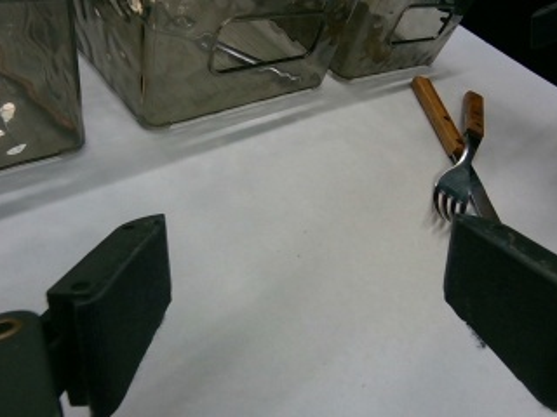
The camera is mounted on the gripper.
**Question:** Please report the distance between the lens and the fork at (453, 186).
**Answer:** approx. 25 centimeters

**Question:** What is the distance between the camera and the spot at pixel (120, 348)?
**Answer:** approx. 7 centimeters

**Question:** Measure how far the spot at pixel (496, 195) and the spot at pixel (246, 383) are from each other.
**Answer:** approx. 23 centimeters

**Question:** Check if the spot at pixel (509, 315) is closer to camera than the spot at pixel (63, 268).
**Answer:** yes

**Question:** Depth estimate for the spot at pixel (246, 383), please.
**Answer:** approx. 14 centimeters

